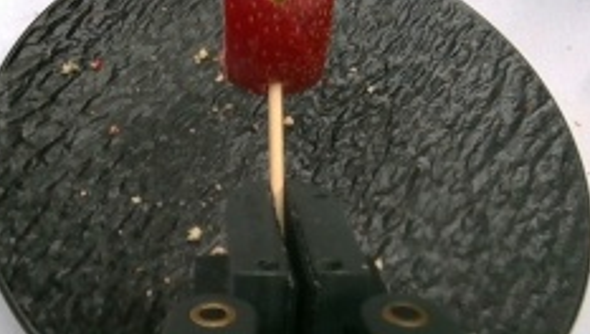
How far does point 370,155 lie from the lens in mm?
210

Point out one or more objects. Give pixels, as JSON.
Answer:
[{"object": "skewer", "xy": [272, 140]}]

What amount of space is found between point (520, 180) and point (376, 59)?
0.073 meters

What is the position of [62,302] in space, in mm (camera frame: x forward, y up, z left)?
(147, -38, 66)

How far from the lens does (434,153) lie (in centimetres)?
21.4

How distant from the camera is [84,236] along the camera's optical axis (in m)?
0.164

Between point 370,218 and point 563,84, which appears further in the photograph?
point 563,84

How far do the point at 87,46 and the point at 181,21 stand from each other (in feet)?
0.130

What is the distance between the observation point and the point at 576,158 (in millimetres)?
211

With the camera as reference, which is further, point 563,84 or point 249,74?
point 563,84

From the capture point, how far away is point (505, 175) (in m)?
0.209

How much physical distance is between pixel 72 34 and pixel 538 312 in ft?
0.605

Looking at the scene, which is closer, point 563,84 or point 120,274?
point 120,274

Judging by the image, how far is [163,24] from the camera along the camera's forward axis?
21.6 cm

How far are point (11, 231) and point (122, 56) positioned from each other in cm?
8.1

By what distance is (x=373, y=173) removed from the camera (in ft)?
0.676

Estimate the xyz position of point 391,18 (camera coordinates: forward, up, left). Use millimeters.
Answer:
(240, 62, -39)

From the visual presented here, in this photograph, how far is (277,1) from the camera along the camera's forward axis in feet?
0.321
